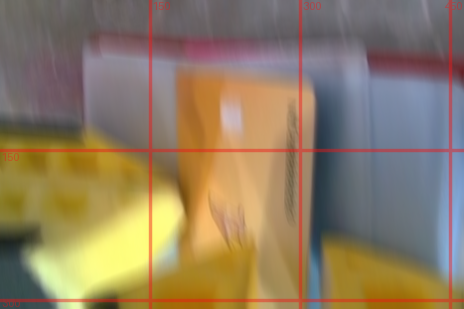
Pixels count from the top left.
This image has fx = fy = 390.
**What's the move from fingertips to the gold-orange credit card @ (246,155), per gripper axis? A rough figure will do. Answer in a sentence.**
For the jaws to reach the gold-orange credit card @ (246,155), they need to travel 1 cm left, 2 cm up and 1 cm forward.

